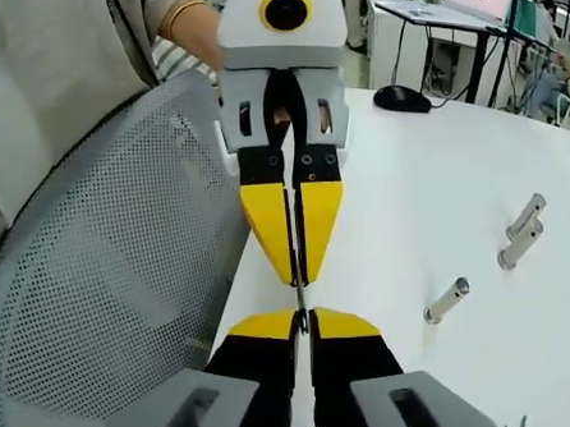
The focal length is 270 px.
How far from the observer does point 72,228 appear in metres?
0.162

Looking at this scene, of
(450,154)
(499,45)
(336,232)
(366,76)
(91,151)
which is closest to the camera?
(91,151)

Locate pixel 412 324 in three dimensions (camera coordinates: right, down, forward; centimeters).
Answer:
(10.8, 9.7, 20.0)

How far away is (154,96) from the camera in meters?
0.217

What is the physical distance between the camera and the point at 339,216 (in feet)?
0.935

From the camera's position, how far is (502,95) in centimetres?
144.1

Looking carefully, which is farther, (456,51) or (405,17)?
(456,51)

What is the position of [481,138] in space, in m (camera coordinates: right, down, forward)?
(0.337, -0.121, 0.361)

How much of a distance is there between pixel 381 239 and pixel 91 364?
0.296 metres

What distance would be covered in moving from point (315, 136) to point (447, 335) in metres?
0.200

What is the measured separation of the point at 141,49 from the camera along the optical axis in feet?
0.680

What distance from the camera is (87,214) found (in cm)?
17.3

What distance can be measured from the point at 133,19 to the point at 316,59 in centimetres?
19.9

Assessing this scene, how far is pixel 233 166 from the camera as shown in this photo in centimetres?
13.7

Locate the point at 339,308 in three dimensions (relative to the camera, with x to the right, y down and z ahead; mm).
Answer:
(46, 83, 219)

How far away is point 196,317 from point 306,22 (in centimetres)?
27.5

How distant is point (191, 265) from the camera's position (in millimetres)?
257

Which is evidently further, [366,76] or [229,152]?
[366,76]

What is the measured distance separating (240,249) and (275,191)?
19.7 cm

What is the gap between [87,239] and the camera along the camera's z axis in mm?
173

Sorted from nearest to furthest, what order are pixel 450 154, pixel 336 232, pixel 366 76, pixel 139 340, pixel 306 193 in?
1. pixel 306 193
2. pixel 139 340
3. pixel 336 232
4. pixel 450 154
5. pixel 366 76

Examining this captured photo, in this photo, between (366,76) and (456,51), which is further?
(366,76)

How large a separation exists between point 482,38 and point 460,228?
0.688 metres
